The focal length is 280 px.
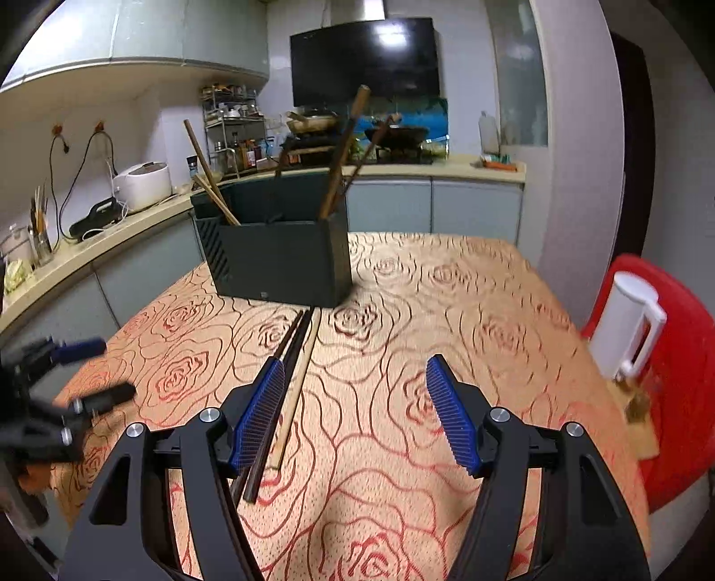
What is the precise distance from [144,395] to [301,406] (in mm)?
184

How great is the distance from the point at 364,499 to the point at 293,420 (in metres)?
0.089

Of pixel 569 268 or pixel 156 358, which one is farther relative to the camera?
pixel 569 268

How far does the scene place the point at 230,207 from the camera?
346mm

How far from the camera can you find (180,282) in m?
0.460

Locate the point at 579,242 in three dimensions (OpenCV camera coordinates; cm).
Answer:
(75.5, -17.0, 68.7)

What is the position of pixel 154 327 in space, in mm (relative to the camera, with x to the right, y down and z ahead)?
(-301, 52, 331)

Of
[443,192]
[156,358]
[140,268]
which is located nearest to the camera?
[156,358]

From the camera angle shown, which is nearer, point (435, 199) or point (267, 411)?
point (267, 411)

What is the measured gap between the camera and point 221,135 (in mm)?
1248

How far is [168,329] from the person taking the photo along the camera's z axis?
12.82 inches

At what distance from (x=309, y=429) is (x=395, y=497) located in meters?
0.087

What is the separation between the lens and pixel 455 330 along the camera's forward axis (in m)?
0.291

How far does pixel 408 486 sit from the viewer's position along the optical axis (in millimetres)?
150

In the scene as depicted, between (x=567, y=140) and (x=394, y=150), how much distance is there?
0.843m

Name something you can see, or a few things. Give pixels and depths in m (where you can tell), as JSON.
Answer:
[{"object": "rice cooker", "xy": [143, 179], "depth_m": 0.828}, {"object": "kitchen counter", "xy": [90, 255]}, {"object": "dark green utensil holder", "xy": [279, 255], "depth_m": 0.325}, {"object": "white jug", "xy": [626, 326]}, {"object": "red chair", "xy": [684, 358]}]

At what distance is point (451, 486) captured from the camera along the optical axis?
5.67 inches

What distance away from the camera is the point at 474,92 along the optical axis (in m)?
1.141
